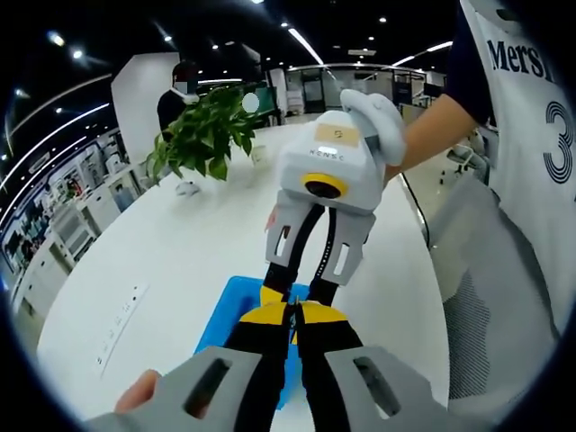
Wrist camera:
Input: From this vantage point, how far off is point (374, 158)? (Unit: cm) Digits only.
Output: 11.3
Input: How far off is point (227, 285) from whoever took this picture? (Unit: cm) Digits only.
Output: 25.4
Input: what depth is point (271, 194) at
(Unit: cm) Digits only.
Output: 56.5
